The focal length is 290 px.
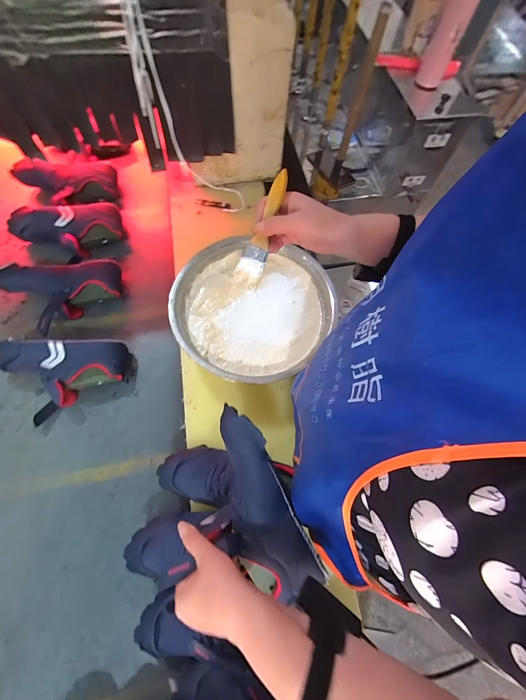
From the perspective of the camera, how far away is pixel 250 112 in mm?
716

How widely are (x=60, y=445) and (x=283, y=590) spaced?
0.52m

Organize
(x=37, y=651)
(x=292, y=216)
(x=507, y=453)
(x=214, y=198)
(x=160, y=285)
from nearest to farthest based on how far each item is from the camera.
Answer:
(x=507, y=453) < (x=292, y=216) < (x=37, y=651) < (x=160, y=285) < (x=214, y=198)

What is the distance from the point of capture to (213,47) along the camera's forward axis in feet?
2.00

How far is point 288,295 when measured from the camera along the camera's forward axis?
2.122 ft

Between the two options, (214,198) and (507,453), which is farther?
(214,198)

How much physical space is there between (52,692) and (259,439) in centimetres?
55.1

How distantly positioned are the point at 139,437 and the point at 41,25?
31.88 inches

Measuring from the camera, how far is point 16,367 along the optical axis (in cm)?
61.2

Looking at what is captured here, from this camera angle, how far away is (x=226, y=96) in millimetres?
684

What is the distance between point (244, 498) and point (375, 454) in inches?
8.86

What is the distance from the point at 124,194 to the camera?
926 mm

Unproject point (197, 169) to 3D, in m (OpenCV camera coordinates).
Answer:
(-0.180, -0.501, 0.788)

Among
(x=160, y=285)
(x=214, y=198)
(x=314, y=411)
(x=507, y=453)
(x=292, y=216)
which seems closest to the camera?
(x=507, y=453)

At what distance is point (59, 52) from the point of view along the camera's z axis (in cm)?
55.2

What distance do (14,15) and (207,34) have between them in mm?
336

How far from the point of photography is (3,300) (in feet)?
2.37

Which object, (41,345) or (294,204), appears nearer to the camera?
(294,204)

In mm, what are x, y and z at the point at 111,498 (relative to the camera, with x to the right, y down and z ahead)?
(-303, 298, 571)

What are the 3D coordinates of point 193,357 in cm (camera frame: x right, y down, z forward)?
(-13.0, 1.4, 53.6)

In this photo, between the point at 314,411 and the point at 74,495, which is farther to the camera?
the point at 74,495

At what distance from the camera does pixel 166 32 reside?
559 mm

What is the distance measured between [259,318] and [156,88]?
554 millimetres
